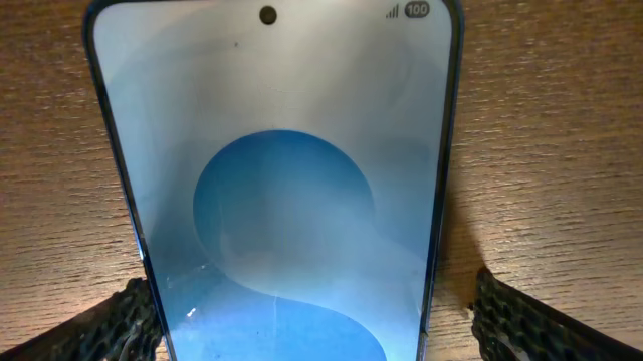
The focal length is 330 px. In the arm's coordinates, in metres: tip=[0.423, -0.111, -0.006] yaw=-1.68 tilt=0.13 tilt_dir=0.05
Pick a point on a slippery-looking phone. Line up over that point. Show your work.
Slippery-looking phone: at (277, 100)
Where the gripper would land: (319, 296)
Error right in the picture: about -0.010 m
Error up in the picture: about 0.056 m
Picture right, in the arm's axes = (cos(yaw), sin(yaw)) = (cos(-1.68), sin(-1.68)) = (-0.109, -0.994)
Picture up, in the arm's axes = (-sin(yaw), cos(yaw)) = (0.994, -0.109)
Move = error right * picture right + error up * picture up = -0.010 * (-0.109, -0.994) + 0.056 * (0.994, -0.109) = (0.057, 0.004) m
New position = tip + move = (0.423, -0.111) + (0.057, 0.004) = (0.480, -0.107) m
Distance to move = sqrt(0.057^2 + 0.004^2) = 0.057 m
Already lined up (within 0.02 m)? 0.057 >= 0.02, so no
